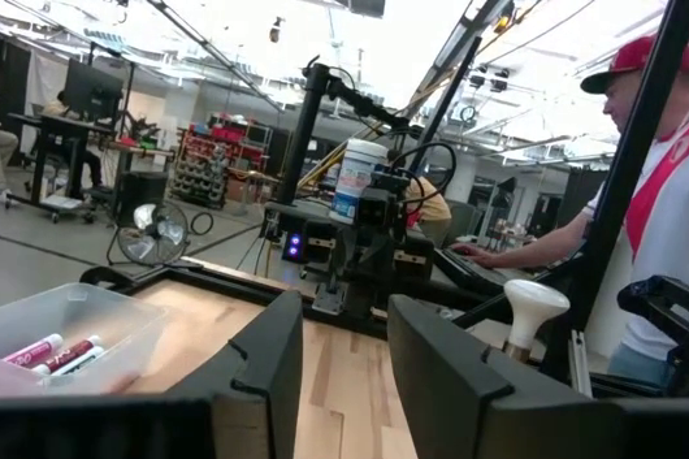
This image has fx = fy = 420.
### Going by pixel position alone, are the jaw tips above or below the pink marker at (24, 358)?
above

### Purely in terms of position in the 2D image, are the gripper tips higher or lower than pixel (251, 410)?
higher

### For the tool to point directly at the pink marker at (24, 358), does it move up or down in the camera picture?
down

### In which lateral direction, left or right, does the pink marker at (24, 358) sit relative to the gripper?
left

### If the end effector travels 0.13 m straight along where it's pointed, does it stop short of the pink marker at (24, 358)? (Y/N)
Y

